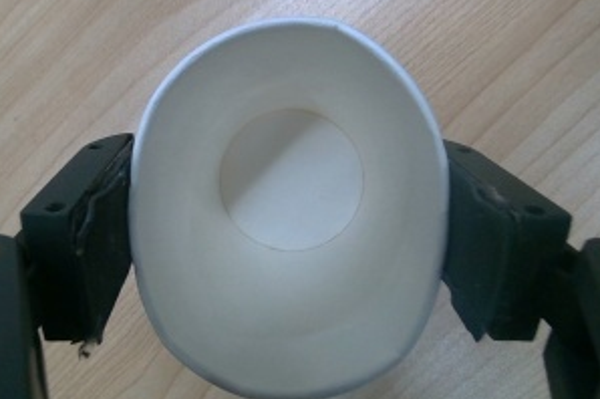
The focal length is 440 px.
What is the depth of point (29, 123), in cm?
18.8
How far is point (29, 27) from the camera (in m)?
0.186
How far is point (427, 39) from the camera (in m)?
0.160
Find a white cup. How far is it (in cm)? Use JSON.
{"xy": [290, 196], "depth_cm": 12.5}
